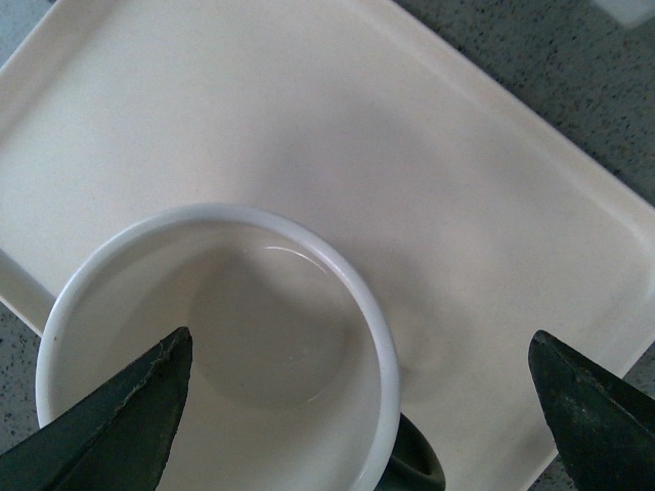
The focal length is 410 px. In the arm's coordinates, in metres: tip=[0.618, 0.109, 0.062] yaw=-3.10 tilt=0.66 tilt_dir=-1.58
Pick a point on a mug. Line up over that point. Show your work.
Mug: at (292, 408)
Where the gripper would land: (358, 340)
Error right in the picture ≈ -0.020 m
Error up in the picture ≈ -0.038 m
Picture right, in the arm's axes = (cos(yaw), sin(yaw)) = (cos(-3.10), sin(-3.10)) = (-0.999, -0.042)
Picture up, in the arm's axes = (-sin(yaw), cos(yaw)) = (0.042, -0.999)
Move = error right × picture right + error up × picture up = -0.020 × (-0.999, -0.042) + (-0.038) × (0.042, -0.999) = (0.018, 0.039) m
New position = tip + move = (0.618, 0.109) + (0.018, 0.039) = (0.636, 0.148) m
Length of the move = √(0.018² + 0.039²) = 0.043 m
Lined up before moving (within 0.02 m)? 0.043 ≥ 0.02, so no
